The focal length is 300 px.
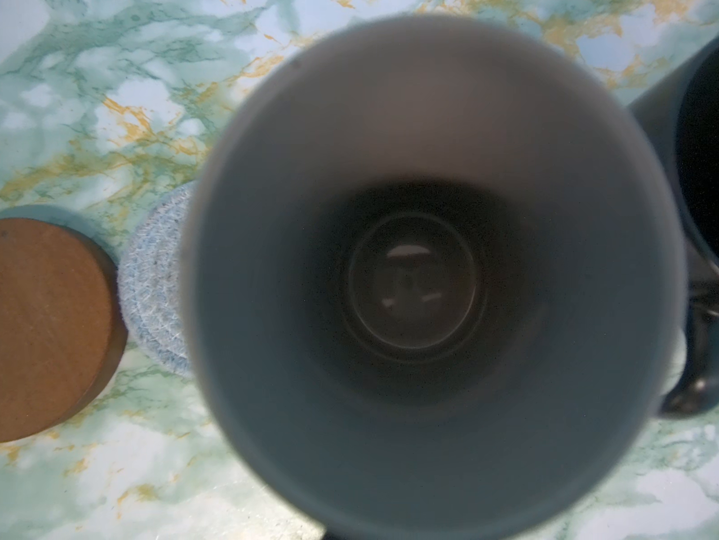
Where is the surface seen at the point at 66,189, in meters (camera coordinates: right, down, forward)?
(-0.169, -0.045, 0.201)

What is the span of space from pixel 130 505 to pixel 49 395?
69mm

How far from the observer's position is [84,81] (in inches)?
8.07

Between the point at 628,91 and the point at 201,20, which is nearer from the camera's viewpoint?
the point at 628,91

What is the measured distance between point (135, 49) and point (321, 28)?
114 millimetres

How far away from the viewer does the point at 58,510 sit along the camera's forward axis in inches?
7.45

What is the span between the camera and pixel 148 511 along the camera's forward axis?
0.184 metres

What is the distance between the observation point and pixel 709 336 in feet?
0.274

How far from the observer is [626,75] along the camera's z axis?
0.171 meters

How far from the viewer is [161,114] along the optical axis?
0.199 meters

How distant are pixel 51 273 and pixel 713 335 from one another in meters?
0.296

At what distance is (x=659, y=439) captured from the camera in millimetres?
157

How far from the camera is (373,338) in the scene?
0.153 metres

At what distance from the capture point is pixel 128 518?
18.5cm

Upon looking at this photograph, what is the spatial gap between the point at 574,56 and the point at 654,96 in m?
0.131

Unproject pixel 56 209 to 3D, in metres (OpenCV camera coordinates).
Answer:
(-0.173, -0.033, 0.201)

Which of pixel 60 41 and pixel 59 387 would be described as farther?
pixel 60 41

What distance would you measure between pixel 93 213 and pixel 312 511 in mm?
215

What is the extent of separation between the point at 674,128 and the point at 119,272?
0.251m

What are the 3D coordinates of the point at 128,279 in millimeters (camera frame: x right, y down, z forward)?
(-126, 4, 187)
